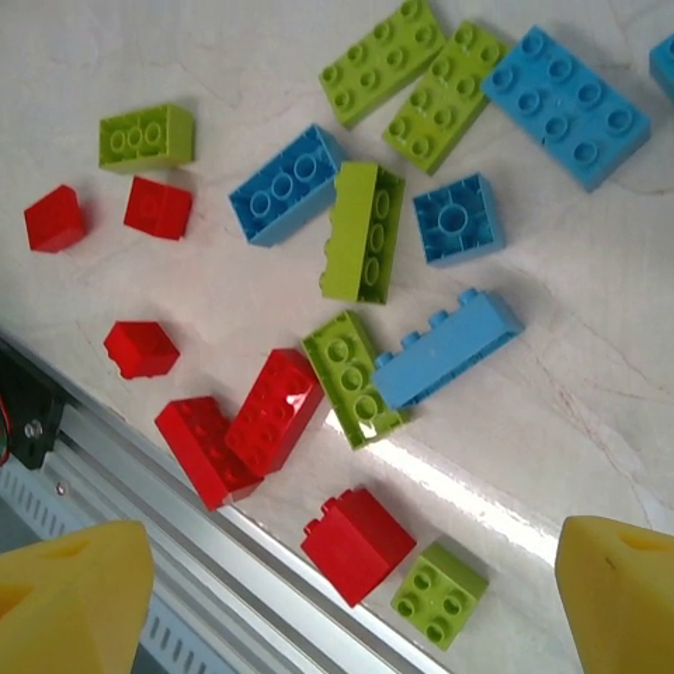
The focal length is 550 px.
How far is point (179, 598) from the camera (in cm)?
35.3
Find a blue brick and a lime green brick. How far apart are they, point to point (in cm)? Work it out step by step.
Blue brick: at (551, 94), depth ~ 22.1 cm
Lime green brick: at (148, 139), depth ~ 33.2 cm
Gap across the image ~ 20.3 cm
Depth gap = 33.2 - 22.1 = 11.1 cm
Total distance = sqrt(gap across the image**2 + depth gap**2) = sqrt(20.3**2 + 11.1**2) = 23.1 cm
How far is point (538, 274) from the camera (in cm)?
24.2
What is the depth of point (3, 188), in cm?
44.8
